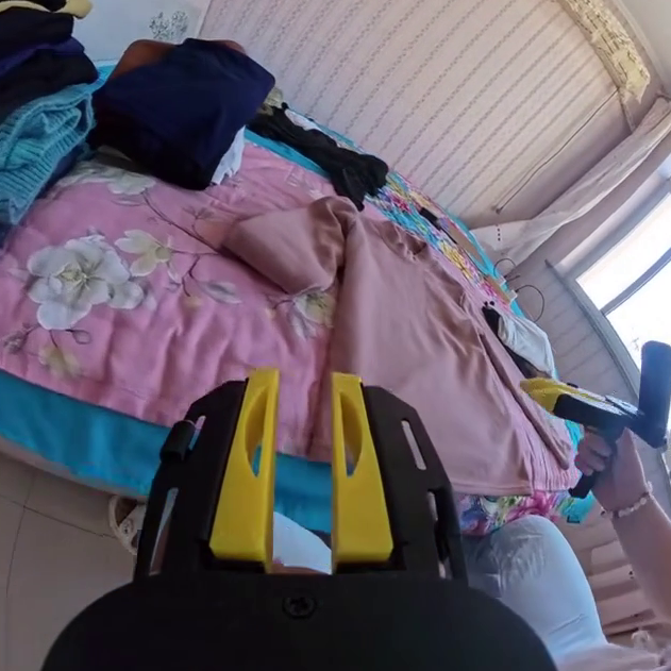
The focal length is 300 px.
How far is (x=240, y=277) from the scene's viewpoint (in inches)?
15.78

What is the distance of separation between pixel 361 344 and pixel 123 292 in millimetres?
318

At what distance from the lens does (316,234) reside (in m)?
0.579

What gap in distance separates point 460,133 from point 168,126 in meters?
2.237

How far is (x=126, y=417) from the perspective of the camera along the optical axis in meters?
0.236

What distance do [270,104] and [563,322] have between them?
235.4 centimetres

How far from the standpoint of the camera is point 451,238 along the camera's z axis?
1.576 m

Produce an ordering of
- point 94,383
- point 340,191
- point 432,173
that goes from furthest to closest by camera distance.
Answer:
1. point 432,173
2. point 340,191
3. point 94,383

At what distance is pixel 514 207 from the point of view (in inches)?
88.72

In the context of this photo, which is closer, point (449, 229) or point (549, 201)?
point (449, 229)

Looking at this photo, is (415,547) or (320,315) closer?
(415,547)

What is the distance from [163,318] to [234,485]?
0.282 meters

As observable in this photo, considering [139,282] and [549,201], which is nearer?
[139,282]

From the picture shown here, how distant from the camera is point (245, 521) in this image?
0.060 metres

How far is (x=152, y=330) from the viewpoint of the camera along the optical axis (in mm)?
277

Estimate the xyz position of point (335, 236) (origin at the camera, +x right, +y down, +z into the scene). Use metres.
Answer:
(0.002, -0.204, 0.602)

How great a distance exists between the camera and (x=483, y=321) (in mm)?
969

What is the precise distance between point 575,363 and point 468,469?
6.451 feet

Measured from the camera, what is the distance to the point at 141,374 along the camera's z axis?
252mm

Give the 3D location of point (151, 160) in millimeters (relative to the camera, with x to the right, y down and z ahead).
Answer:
(-300, -307, 399)

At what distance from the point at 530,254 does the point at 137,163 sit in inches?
110.65

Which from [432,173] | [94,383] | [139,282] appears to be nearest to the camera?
[94,383]

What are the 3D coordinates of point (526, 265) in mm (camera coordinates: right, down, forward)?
(1698, -653, 2340)
